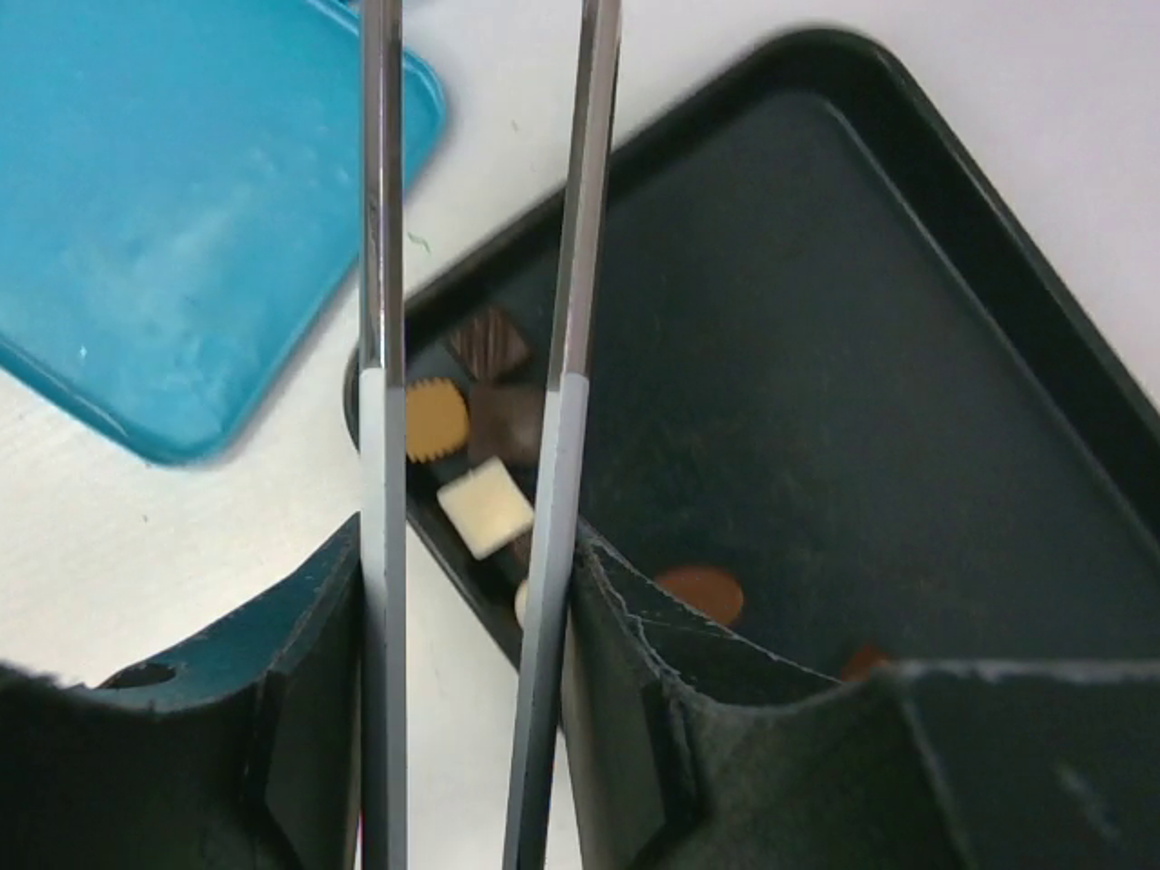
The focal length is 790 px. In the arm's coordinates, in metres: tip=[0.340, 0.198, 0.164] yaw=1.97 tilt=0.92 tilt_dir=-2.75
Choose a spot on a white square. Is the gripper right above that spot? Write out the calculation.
White square: at (486, 506)
Where the gripper would land: (465, 495)
Error right in the picture ≈ 0.008 m
Error up in the picture ≈ -0.003 m
Picture right, in the arm's axes = (cos(yaw), sin(yaw)) = (cos(1.97), sin(1.97)) = (-0.389, 0.921)
Picture up, in the arm's axes = (-sin(yaw), cos(yaw)) = (-0.921, -0.389)
Move = error right × picture right + error up × picture up = 0.008 × (-0.389, 0.921) + (-0.003) × (-0.921, -0.389) = (0.000, 0.009) m
New position = tip + move = (0.340, 0.198) + (0.000, 0.009) = (0.340, 0.207) m
Distance to move = √(0.000² + 0.009²) = 0.009 m
Lined up (within 0.02 m)? 0.009 < 0.02, so yes
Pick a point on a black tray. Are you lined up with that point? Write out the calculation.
Black tray: at (881, 439)
Where the gripper would land: (465, 495)
Error right in the picture ≈ 0.161 m
Error up in the picture ≈ 0.021 m
Picture right, in the arm's axes = (cos(yaw), sin(yaw)) = (cos(1.97), sin(1.97)) = (-0.389, 0.921)
Picture up, in the arm's axes = (-sin(yaw), cos(yaw)) = (-0.921, -0.389)
Move = error right × picture right + error up × picture up = 0.161 × (-0.389, 0.921) + 0.021 × (-0.921, -0.389) = (-0.082, 0.140) m
New position = tip + move = (0.340, 0.198) + (-0.082, 0.140) = (0.258, 0.338) m
Distance to move = √((-0.082)² + 0.140²) = 0.162 m
Lined up (within 0.02 m)? 0.162 ≥ 0.02, so no
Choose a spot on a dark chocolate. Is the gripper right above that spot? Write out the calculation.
Dark chocolate: at (486, 343)
Where the gripper would land: (465, 495)
Error right in the picture ≈ 0.008 m
Error up in the picture ≈ 0.056 m
Picture right, in the arm's axes = (cos(yaw), sin(yaw)) = (cos(1.97), sin(1.97)) = (-0.389, 0.921)
Picture up, in the arm's axes = (-sin(yaw), cos(yaw)) = (-0.921, -0.389)
Move = error right × picture right + error up × picture up = 0.008 × (-0.389, 0.921) + 0.056 × (-0.921, -0.389) = (-0.055, -0.014) m
New position = tip + move = (0.340, 0.198) + (-0.055, -0.014) = (0.285, 0.184) m
Distance to move = √((-0.055)² + (-0.014)²) = 0.057 m
Lined up (within 0.02 m)? 0.057 ≥ 0.02, so no
